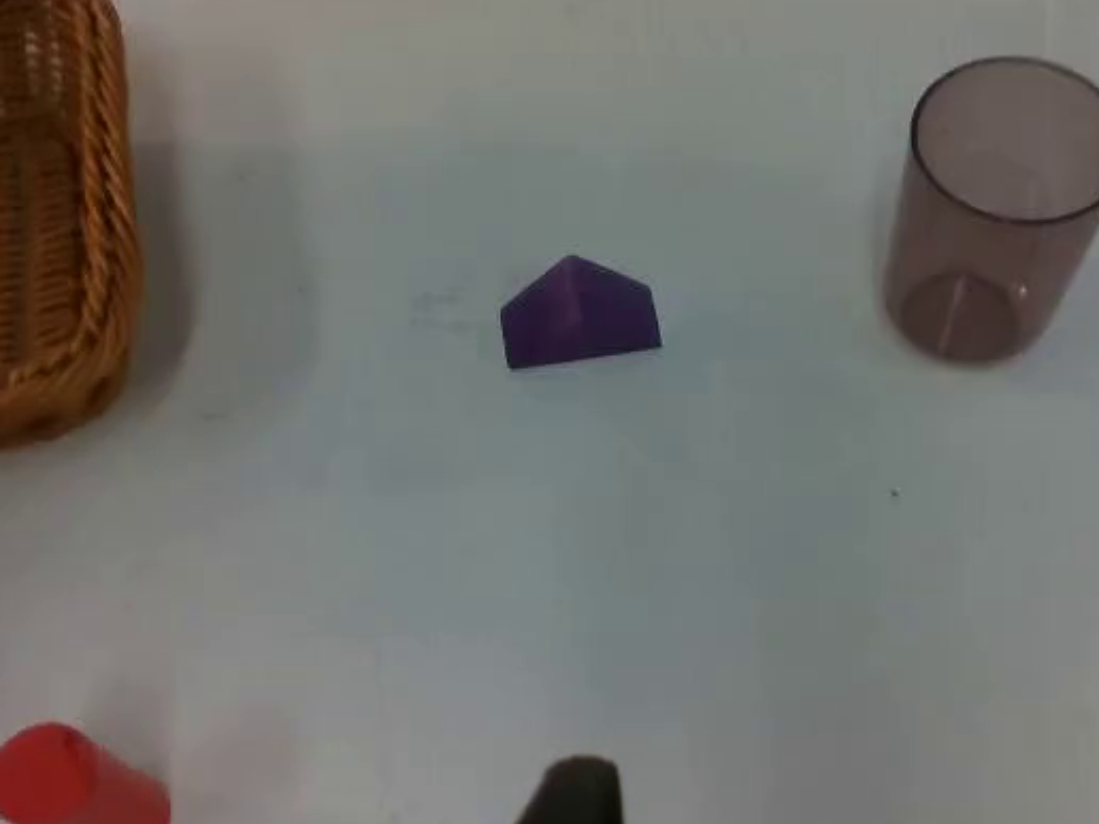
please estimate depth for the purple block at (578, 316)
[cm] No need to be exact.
About 47 cm
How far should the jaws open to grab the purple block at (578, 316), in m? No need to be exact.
About 0.04 m
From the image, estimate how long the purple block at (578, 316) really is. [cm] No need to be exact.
About 6 cm
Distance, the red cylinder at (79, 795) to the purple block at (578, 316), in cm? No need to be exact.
About 22 cm
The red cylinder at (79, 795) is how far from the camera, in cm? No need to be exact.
About 36 cm
